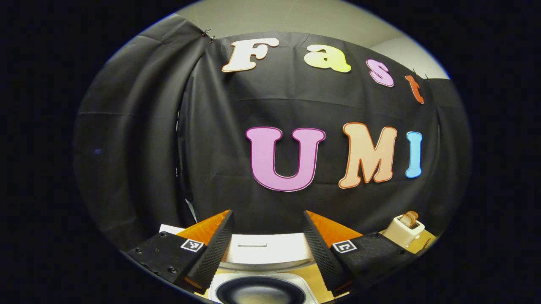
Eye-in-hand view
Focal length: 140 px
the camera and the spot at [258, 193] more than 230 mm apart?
Yes

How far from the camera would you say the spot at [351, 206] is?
About 500 mm

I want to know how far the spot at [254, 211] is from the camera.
About 536 mm

